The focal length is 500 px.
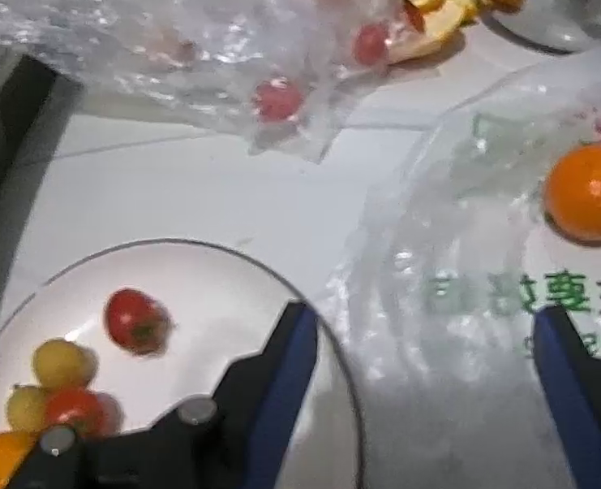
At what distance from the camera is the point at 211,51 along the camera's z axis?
276 millimetres

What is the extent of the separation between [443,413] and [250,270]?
3.63 inches

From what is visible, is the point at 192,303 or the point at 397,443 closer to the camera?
the point at 397,443

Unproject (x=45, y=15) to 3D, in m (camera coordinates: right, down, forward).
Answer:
(-0.191, -0.150, 0.293)

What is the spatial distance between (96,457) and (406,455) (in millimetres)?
118

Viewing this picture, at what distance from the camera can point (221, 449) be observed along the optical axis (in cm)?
8.1

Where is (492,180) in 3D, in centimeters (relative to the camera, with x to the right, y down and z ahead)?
(9.0, -3.0, 21.9)

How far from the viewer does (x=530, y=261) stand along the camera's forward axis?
207mm

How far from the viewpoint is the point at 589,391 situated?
7.7 centimetres

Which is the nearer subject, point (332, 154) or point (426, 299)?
point (426, 299)

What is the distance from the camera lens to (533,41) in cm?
32.4

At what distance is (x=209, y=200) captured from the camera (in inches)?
10.88

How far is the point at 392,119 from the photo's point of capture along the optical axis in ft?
0.958

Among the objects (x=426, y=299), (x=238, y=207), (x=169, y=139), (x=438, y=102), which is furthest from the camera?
(x=169, y=139)

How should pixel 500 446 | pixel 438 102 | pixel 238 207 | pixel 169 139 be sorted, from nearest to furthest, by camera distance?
pixel 500 446 < pixel 238 207 < pixel 438 102 < pixel 169 139

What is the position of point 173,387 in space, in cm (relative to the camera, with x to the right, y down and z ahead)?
(-5.5, 5.9, 19.8)

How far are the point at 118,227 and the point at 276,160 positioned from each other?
0.102 meters

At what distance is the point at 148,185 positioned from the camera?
0.974 ft

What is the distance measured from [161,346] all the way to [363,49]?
0.213m

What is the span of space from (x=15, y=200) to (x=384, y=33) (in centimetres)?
28.4

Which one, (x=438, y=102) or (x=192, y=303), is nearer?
(x=192, y=303)

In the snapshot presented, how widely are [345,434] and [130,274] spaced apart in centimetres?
12.1

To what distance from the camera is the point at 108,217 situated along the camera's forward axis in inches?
11.23
